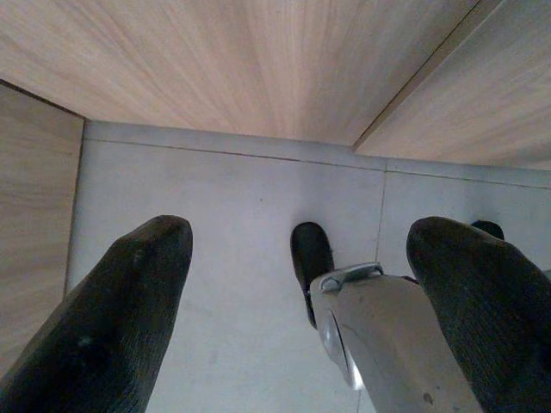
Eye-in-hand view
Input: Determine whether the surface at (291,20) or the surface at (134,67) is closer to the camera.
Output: surface at (291,20)
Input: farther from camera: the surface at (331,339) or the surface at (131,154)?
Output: surface at (131,154)
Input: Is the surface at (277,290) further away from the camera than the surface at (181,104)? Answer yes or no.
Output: Yes.
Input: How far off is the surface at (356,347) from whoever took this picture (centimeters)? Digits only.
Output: 24.8
